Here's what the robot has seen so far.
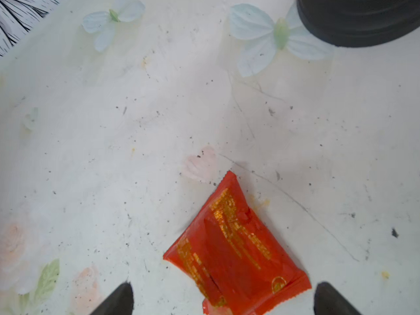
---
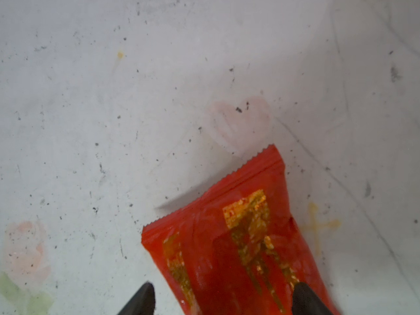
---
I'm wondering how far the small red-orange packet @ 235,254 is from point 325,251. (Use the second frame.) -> As the crow flies, point 325,251 to the small red-orange packet @ 235,254 is 52 mm.
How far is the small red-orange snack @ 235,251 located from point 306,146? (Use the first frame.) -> Going straight from the small red-orange snack @ 235,251 to point 306,146 covers 96 mm.
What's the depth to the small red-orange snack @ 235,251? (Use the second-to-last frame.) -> The small red-orange snack @ 235,251 is at a depth of 153 mm.
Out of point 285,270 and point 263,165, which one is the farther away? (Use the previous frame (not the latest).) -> Looking at point 285,270 and point 263,165, the one further back is point 263,165.
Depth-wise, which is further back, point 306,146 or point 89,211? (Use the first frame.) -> Measured from the camera, the farther of point 306,146 and point 89,211 is point 89,211.
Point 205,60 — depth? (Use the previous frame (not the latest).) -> Along the camera's viewing axis, point 205,60 is 240 mm out.
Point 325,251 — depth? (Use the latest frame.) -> The estimated depth of point 325,251 from the camera is 111 mm.
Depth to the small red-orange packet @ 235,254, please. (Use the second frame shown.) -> The small red-orange packet @ 235,254 is at a depth of 98 mm.
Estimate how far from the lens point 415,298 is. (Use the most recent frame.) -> The scene depth at point 415,298 is 100 mm.
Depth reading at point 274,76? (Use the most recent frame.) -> Looking through the camera, point 274,76 is about 120 mm away.
